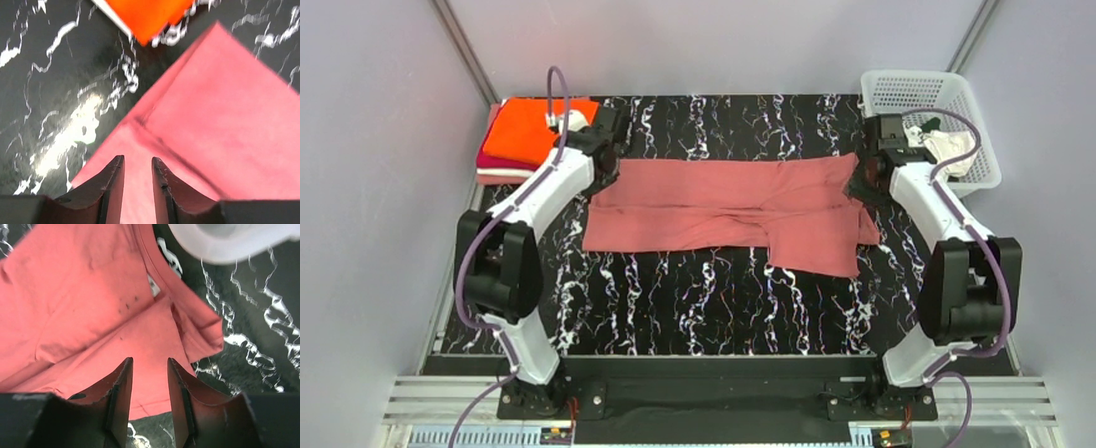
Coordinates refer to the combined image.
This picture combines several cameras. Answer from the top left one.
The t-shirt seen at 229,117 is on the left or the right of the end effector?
right
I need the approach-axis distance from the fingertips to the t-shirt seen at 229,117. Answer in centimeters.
about 9.7 centimetres
